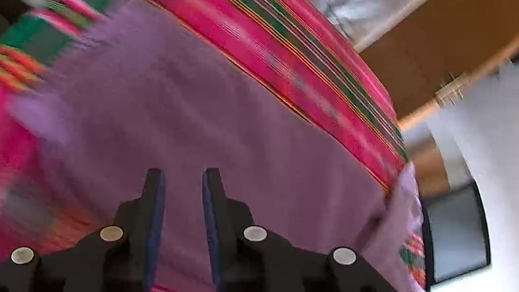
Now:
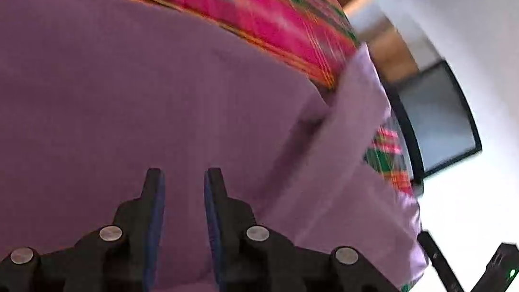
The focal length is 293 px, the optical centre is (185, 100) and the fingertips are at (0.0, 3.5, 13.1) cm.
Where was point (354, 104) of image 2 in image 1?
[398, 211]
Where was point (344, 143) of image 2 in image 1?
[390, 237]
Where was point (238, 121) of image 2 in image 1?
[344, 209]
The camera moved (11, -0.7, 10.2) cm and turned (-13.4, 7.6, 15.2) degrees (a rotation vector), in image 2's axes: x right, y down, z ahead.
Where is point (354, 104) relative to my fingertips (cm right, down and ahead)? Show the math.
Same point in image 1: (398, 211)
Lens distortion: too large to triangulate
Depth ≈ 30.8 cm
Right of the camera ≈ 20.1 cm
Down from the camera ≈ 0.6 cm
Offset = (right, down, depth) - fingertips = (20.1, 0.6, 30.8) - (0.0, 3.5, 13.1) = (20.1, -2.9, 17.7) cm
Between the fingers? no
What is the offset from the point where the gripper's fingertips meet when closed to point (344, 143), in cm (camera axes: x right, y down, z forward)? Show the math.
Same point in image 1: (390, 237)
Lens distortion: too large to triangulate
Depth ≈ 23.8 cm
Right of the camera ≈ 14.5 cm
Down from the camera ≈ 4.0 cm
Offset = (right, down, depth) - fingertips = (14.5, 4.0, 23.8) - (0.0, 3.5, 13.1) = (14.5, 0.5, 10.7) cm
Between the fingers? no
